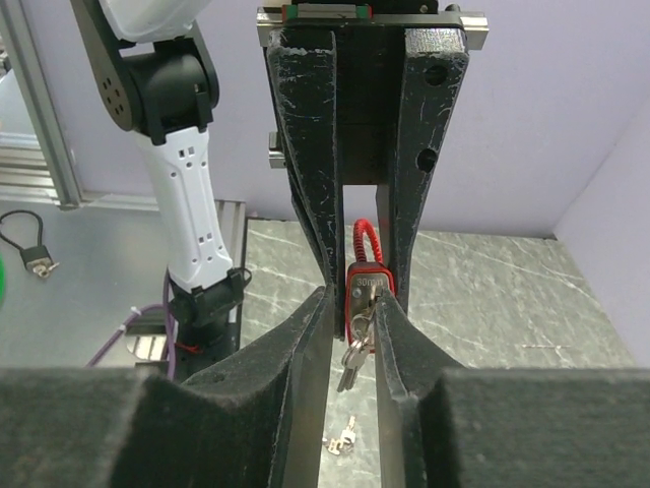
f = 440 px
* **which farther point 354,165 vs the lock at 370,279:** Point 354,165.
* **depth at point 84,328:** 65.2 centimeters.
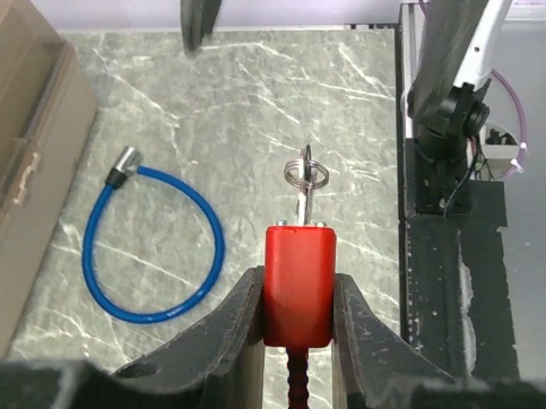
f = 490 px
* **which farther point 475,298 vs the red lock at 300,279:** Point 475,298.
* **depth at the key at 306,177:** 14.0 centimeters.
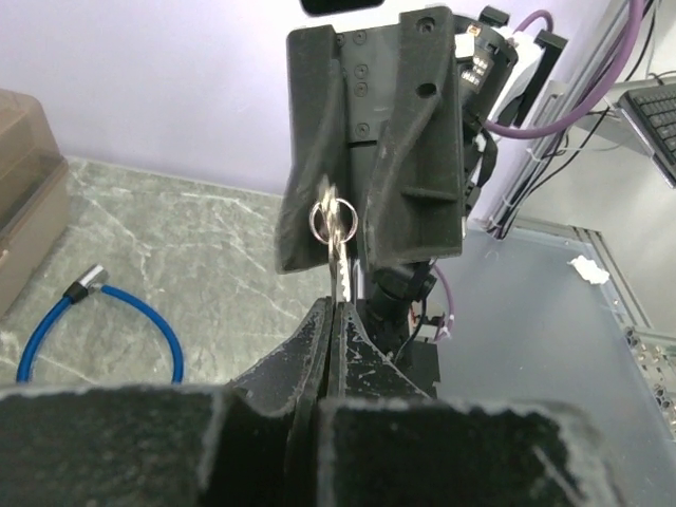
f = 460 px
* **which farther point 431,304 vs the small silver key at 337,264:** Point 431,304.
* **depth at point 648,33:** 69.9 centimeters.
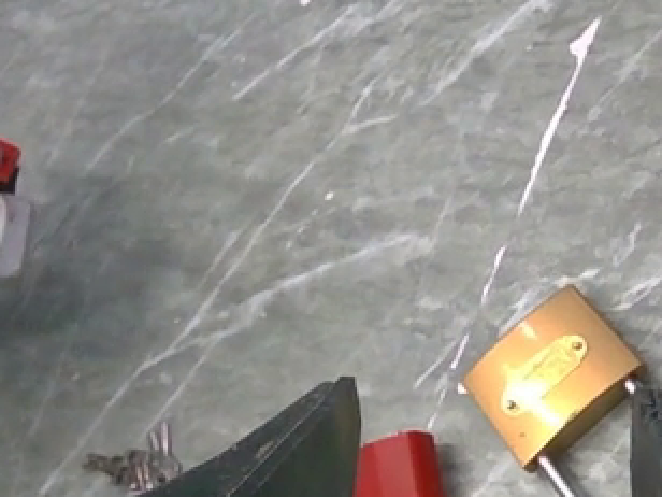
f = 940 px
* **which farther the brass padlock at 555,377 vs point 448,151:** Point 448,151.
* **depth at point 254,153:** 49.3 centimeters.
